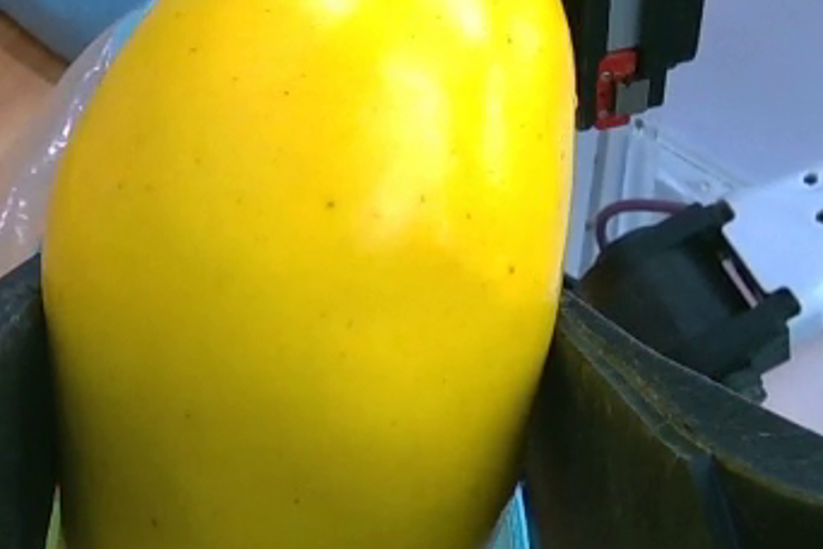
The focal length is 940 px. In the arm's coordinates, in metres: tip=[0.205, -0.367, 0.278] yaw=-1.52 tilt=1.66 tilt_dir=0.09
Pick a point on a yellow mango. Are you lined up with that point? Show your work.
Yellow mango: pixel (306, 237)
Going straight down, the gripper lands at: (298, 289)
Error right in the image ≈ -0.015 m
Error up in the image ≈ -0.029 m, after correcting for the viewing angle (in raw pixels, the point is above the landing spot)
Image right, in the arm's axes = (cos(yaw), sin(yaw)) = (cos(-1.52), sin(-1.52)) = (0.051, -0.999)
Image up, in the arm's axes = (-sin(yaw), cos(yaw)) = (0.999, 0.051)
Move = error right · image right + error up · image up = -0.015 · (0.051, -0.999) + (-0.029) · (0.999, 0.051) = (-0.030, 0.014) m
New position = tip + move = (0.205, -0.367) + (-0.030, 0.014) = (0.175, -0.353) m
Distance to move = √((-0.030)² + 0.014²) = 0.033 m
Lined up (within 0.02 m)? 0.033 ≥ 0.02, so no
